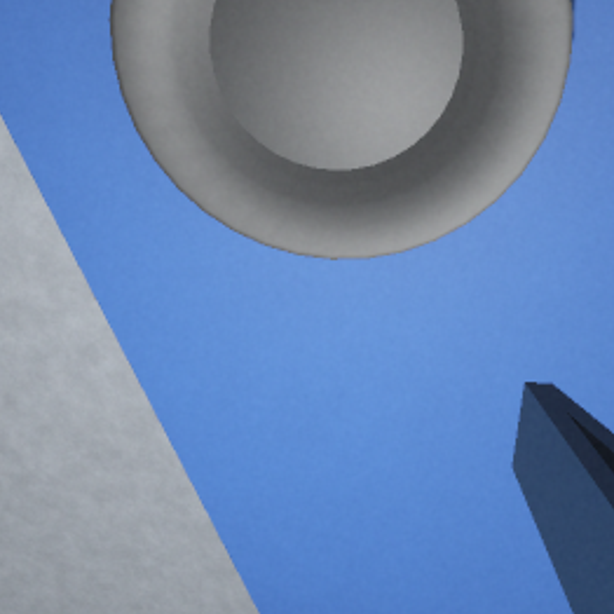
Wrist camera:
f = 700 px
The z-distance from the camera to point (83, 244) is 44.3 centimeters.
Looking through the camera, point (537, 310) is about 41.4 centimeters away.
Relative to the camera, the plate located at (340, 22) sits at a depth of 33.6 centimeters.
